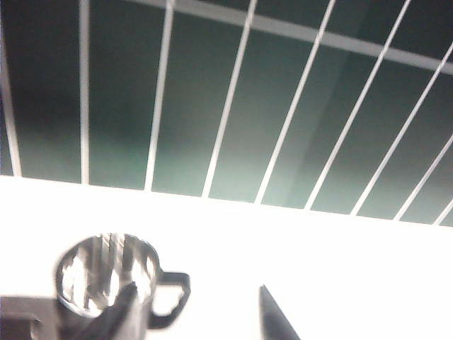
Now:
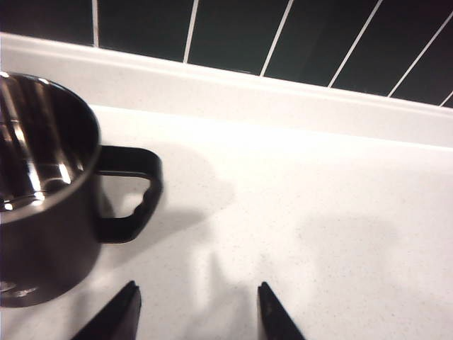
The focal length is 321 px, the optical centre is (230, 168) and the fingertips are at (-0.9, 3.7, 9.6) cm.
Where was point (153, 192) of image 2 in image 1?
[186, 295]
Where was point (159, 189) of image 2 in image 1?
[188, 293]
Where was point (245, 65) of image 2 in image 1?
[245, 197]
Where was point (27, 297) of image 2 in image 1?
out of view
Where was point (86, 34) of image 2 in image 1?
[141, 184]
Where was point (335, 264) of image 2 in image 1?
out of view
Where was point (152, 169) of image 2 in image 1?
[185, 282]
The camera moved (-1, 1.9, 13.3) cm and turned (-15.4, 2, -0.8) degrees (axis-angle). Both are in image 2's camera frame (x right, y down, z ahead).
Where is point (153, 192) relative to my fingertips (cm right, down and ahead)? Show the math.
In image 1: (186, 295)
Lens distortion: small, but there's too little parallax to triangulate reliably
Depth ≈ 17.8 cm
Right of the camera = (x − centre x) × depth ÷ focal length = (153 − 230) × 17.8 ÷ 321 = -4.3 cm
Down from the camera = (y − centre y) × depth ÷ focal length = (192 − 168) × 17.8 ÷ 321 = 1.3 cm
From the fingertips = (right, down, depth) − fingertips = (-4.3, 1.3, 17.8) − (-0.9, 3.7, 9.6) = (-3.4, -2.4, 8.2) cm
Would the fingertips close on that exact spot? no
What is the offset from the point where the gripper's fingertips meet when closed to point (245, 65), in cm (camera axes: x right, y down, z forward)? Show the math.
In image 1: (245, 197)
Lens distortion: small
With the camera's turn undone = (245, 197) rotated by (15.4, -2, 0.8) degrees = (234, 110)
Parallax in y = 110 − 65 = 45 px
Pixels from centre = 110 − 168 = -58 px
Depth = (focal length × move down − pixels from centre × move ahead) ÷ parallax = (321 × 1.9 − (-58) × 13.3) ÷ 45 = (609.9 − (-771.4)) ÷ 45 = 1381.3 ÷ 45 = 30.7 cm
Right of the camera = (x − centre x) × depth ÷ focal length = (245 − 230) × 30.7 ÷ 321 = 1.4 cm
Down from the camera = (y − centre y) × depth ÷ focal length = (65 − 168) × 30.7 ÷ 321 = -9.9 cm
From the fingertips = (right, down, depth) − fingertips = (1.4, -9.9, 30.7) − (-0.9, 3.7, 9.6) = (2.3, -13.6, 21.1) cm
Would the fingertips close on that exact spot? no
